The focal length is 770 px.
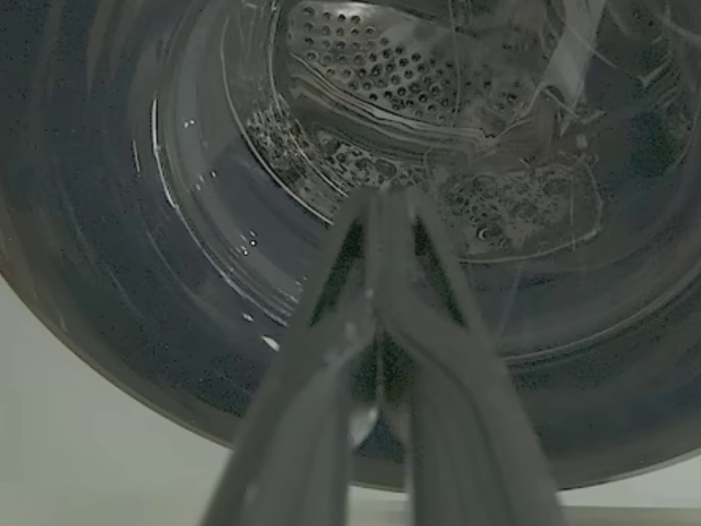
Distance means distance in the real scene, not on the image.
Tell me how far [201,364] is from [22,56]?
21.7cm

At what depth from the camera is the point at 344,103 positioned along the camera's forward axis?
0.438 metres

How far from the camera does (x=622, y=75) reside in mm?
393

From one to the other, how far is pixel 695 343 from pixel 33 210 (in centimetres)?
38.4

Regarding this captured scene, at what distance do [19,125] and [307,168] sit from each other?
0.162 meters

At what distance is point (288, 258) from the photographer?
0.497 meters

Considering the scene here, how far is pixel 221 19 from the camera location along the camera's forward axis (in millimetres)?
384

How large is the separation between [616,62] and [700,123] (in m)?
0.053

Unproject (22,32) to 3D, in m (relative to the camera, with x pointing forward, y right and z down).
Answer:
(0.363, -0.156, -0.110)

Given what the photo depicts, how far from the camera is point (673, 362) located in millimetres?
458

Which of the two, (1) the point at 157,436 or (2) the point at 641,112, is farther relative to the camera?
(1) the point at 157,436

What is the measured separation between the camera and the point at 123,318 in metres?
0.477

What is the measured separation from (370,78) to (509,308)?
17.4 cm

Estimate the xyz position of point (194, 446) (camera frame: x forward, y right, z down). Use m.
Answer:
(0.595, -0.115, 0.136)

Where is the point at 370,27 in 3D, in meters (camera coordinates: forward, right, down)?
(0.402, 0.011, -0.126)

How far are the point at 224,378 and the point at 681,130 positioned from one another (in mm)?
309

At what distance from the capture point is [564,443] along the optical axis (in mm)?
501

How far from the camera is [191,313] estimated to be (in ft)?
1.587

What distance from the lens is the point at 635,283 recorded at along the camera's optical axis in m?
0.453
